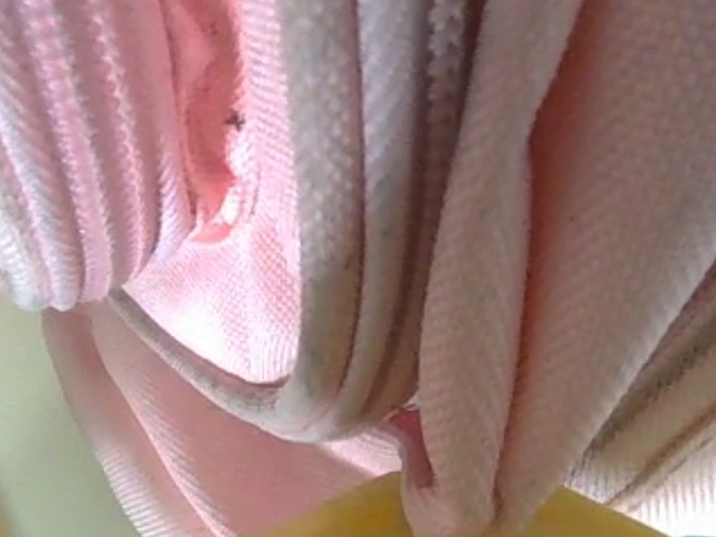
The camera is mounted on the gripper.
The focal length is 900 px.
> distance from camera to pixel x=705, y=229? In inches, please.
2.8 inches
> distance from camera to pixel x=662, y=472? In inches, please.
4.1 inches
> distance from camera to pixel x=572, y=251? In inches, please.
2.8 inches
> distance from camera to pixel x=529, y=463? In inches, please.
3.1 inches
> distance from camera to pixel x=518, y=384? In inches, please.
3.0 inches
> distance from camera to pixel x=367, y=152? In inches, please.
2.7 inches
